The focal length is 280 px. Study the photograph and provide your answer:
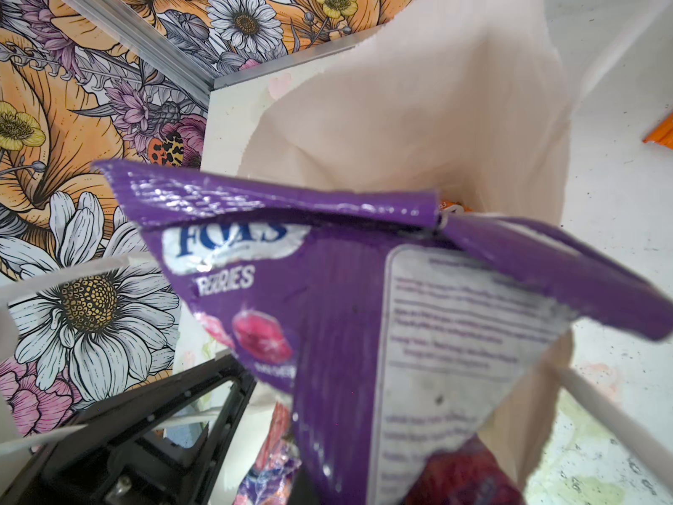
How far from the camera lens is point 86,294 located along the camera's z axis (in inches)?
19.17

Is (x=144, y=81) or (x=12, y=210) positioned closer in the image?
(x=12, y=210)

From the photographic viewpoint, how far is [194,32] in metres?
0.54

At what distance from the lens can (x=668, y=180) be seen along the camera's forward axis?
26.9 cm

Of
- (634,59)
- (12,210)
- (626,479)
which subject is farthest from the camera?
(12,210)

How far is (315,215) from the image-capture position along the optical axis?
6.5 cm

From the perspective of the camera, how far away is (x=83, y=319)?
48.4 cm

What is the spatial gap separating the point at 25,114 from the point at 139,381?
0.45 metres

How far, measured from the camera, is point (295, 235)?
0.211 feet

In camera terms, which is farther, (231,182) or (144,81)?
(144,81)

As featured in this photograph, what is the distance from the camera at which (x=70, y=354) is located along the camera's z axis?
0.47 metres

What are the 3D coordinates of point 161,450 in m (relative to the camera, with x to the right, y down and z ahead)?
(-0.082, 0.087, 0.130)

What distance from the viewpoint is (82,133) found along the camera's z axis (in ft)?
1.59

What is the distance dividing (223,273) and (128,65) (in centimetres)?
67.3

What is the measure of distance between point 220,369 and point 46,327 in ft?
1.65

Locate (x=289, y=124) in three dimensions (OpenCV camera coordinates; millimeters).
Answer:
(-22, -56, 136)

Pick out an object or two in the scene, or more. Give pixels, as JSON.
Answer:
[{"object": "purple snack packet", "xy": [342, 306]}]
